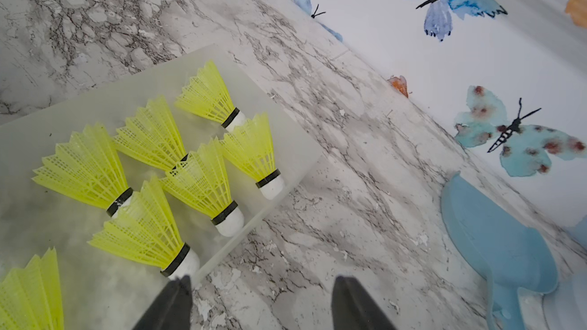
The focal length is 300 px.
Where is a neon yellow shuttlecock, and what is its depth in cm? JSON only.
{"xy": [84, 172], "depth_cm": 20.0}
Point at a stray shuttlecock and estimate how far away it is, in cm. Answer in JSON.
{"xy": [6, 328], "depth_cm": 15.2}
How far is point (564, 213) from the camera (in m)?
0.416
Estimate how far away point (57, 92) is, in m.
0.305
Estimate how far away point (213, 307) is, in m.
0.238
